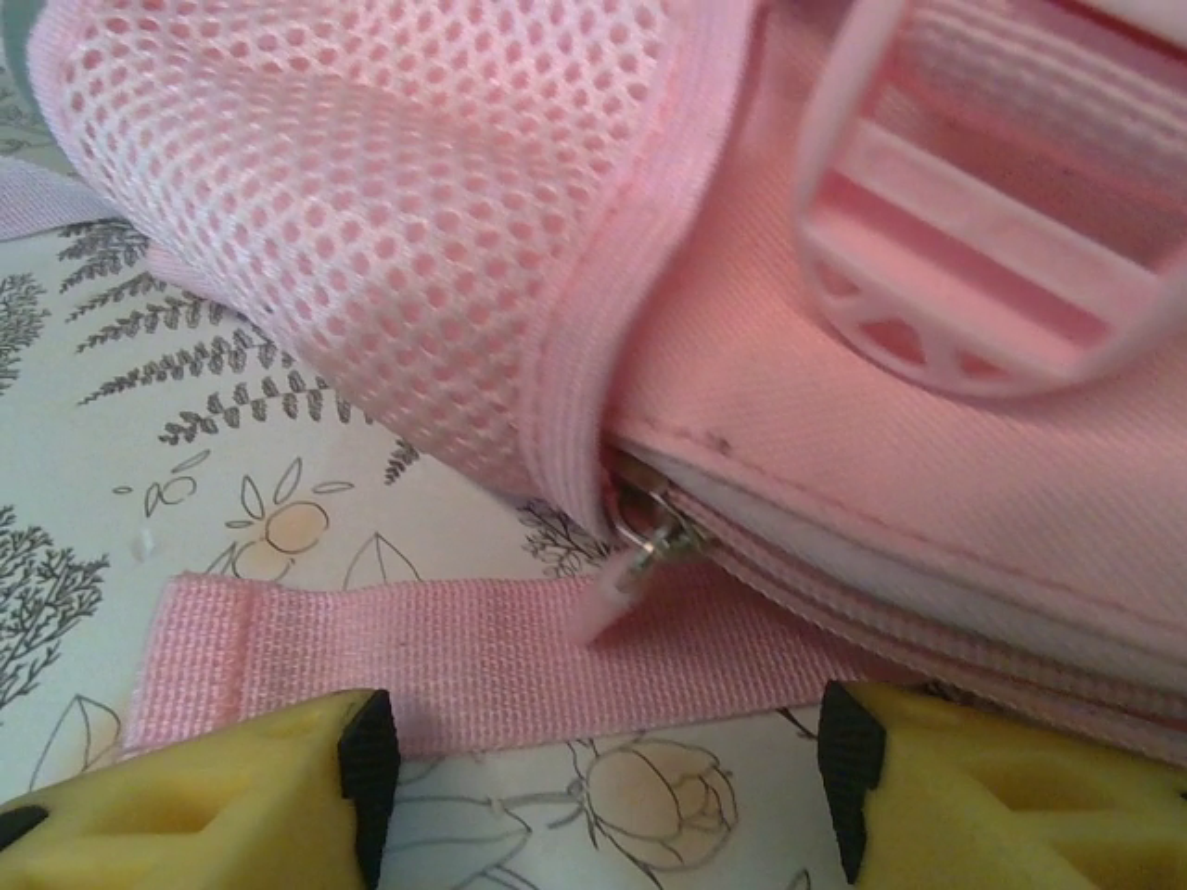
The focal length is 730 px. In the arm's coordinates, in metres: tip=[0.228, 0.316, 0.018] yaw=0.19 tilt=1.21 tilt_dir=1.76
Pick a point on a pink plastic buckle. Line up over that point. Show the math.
Pink plastic buckle: pixel (983, 241)
Where the gripper would land: (608, 737)
Offset right in the picture ≈ 0.031 m
Offset up in the picture ≈ 0.012 m
Picture right, in the arm's axes = (cos(yaw), sin(yaw)) = (cos(0.19), sin(0.19)) = (0.982, 0.189)
Picture up, in the arm's axes = (-sin(yaw), cos(yaw)) = (-0.189, 0.982)
Move = offset right * picture right + offset up * picture up = 0.031 * (0.982, 0.189) + 0.012 * (-0.189, 0.982) = (0.028, 0.018) m
Target = tip + move = (0.228, 0.316) + (0.028, 0.018) = (0.256, 0.334) m
Length of the move = sqrt(0.028^2 + 0.018^2) = 0.033 m
Lined up already (within 0.02 m)? 0.033 >= 0.02, so no
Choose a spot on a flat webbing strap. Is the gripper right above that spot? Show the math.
Flat webbing strap: pixel (464, 657)
Where the gripper would land: (608, 737)
Offset right in the picture ≈ -0.020 m
Offset up in the picture ≈ 0.012 m
Picture right, in the arm's axes = (cos(yaw), sin(yaw)) = (cos(0.19), sin(0.19)) = (0.982, 0.189)
Picture up, in the arm's axes = (-sin(yaw), cos(yaw)) = (-0.189, 0.982)
Move = offset right * picture right + offset up * picture up = -0.020 * (0.982, 0.189) + 0.012 * (-0.189, 0.982) = (-0.022, 0.008) m
Target = tip + move = (0.228, 0.316) + (-0.022, 0.008) = (0.206, 0.324) m
Length of the move = sqrt((-0.022)^2 + 0.008^2) = 0.023 m
Lined up (within 0.02 m)? 0.023 >= 0.02, so no
